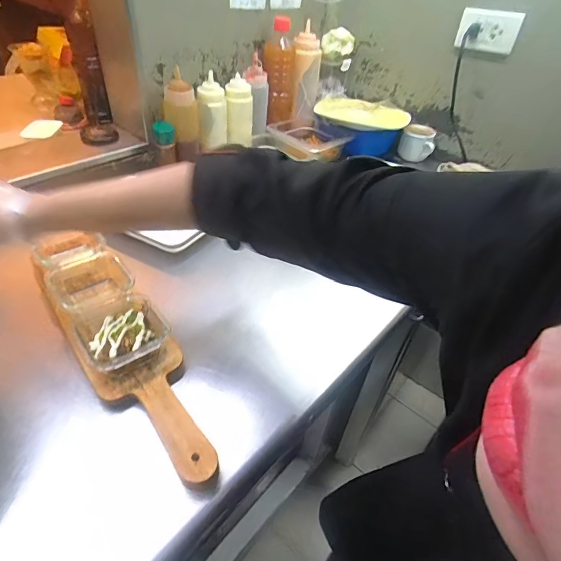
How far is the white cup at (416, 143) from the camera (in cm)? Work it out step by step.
Opposite edges: (416, 124), (416, 163)
Physical span: about 10.0 cm
Apparent span = 163 - 124 = 39 px
Focal length: about 370 px
Depth = focal length * physical span / apparent span = 370 * 10.0 / 39 = 94.9 cm
